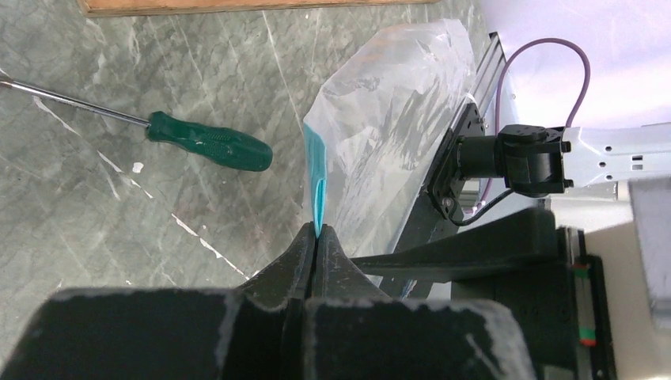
From the camera's viewpoint, the farther of the point at [56, 65] and the point at [290, 239] is the point at [290, 239].
The point at [230, 62] has a depth from the camera of 26.1 cm.
In this image, the depth of the point at [636, 328] is roughly 11.8 cm.
Of the two, the point at [54, 31] and the point at [656, 185], the one nearest the camera is the point at [656, 185].
The distance between the lens and the point at [217, 82] is 25.5 cm.
